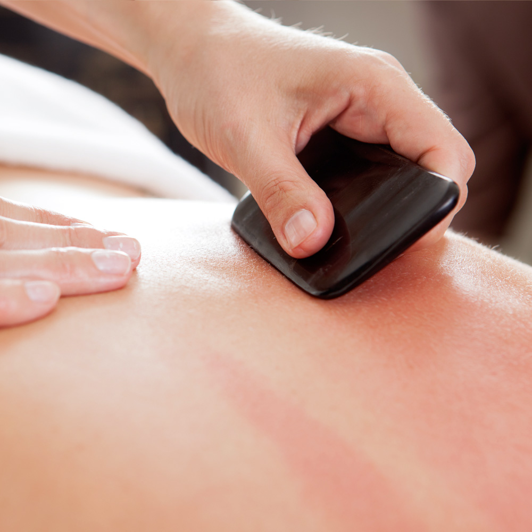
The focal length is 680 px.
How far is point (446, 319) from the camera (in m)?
0.257
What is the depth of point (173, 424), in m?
0.211
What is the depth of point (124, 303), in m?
0.253
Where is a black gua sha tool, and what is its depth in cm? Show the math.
Position in the image: (360, 213)
Endpoints: (260, 255), (443, 176)
Size in pixels = √((443 − 260)² + (255 − 176)²) = 199 px
Physical size ≈ 7.8 cm
Distance = focal length × physical size ÷ size in pixels = 680 × 7.8 ÷ 199 = 26.7 cm
